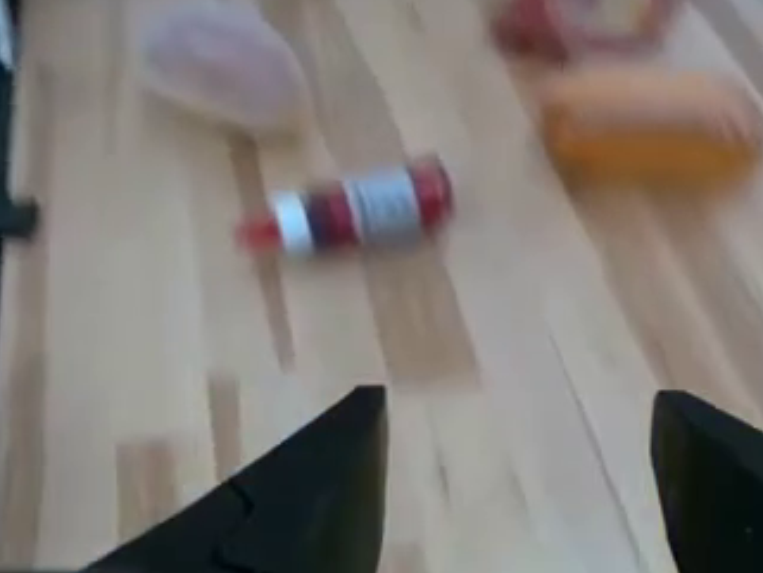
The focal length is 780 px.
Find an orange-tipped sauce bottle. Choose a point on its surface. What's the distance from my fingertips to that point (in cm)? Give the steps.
Where the fingertips would meet: pixel (525, 422), depth ≈ 10.9 cm
Orange-tipped sauce bottle: pixel (388, 205), depth ≈ 41.8 cm
Forward = object depth − fingertip depth = 41.8 − 10.9 = 30.9 cm
Right of the fingertips ≈ -4.4 cm
Down from the fingertips ≈ -6.4 cm
Straight-line distance = √(forward² + right² + down²) = √(30.9² + (-4.4)² + (-6.4)²) = 31.9 cm
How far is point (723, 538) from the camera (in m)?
0.084
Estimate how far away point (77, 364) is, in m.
0.375
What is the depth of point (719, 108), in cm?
45.1
